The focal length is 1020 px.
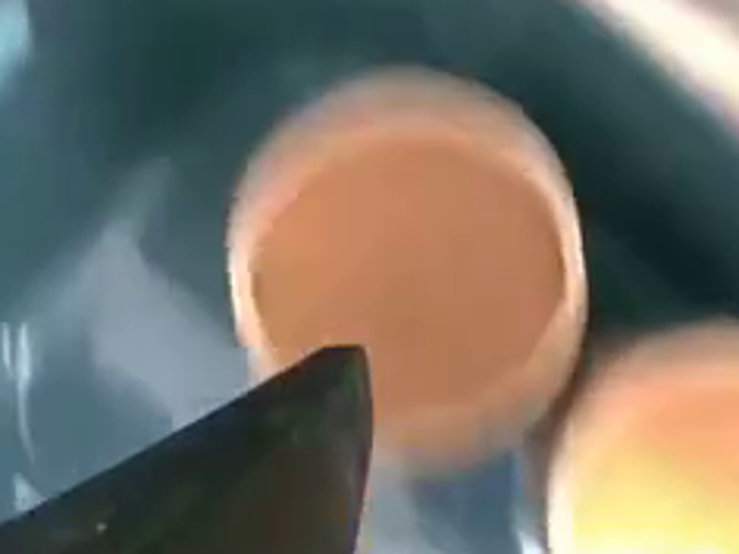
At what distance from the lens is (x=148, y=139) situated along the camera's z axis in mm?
272

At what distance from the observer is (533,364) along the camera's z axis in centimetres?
17.0

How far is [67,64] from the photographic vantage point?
0.217m

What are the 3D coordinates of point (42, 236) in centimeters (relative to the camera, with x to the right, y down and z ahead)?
(-7.7, -1.1, 26.9)

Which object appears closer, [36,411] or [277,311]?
[277,311]

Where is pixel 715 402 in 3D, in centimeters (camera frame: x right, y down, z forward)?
(5.9, 2.2, 16.8)

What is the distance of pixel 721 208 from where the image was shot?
0.182m

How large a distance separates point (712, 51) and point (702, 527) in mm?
155

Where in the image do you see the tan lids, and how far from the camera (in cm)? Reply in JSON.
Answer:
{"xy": [411, 261], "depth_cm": 17.3}

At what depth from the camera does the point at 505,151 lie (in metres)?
0.172

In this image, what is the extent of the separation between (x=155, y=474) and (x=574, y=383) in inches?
4.32

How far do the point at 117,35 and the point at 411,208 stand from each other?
0.083m

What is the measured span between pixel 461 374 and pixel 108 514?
0.104m

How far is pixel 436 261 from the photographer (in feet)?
0.565

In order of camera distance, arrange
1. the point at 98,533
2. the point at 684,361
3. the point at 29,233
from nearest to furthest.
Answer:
the point at 98,533 < the point at 684,361 < the point at 29,233

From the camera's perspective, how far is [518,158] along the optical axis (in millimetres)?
171

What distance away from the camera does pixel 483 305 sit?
0.172 metres
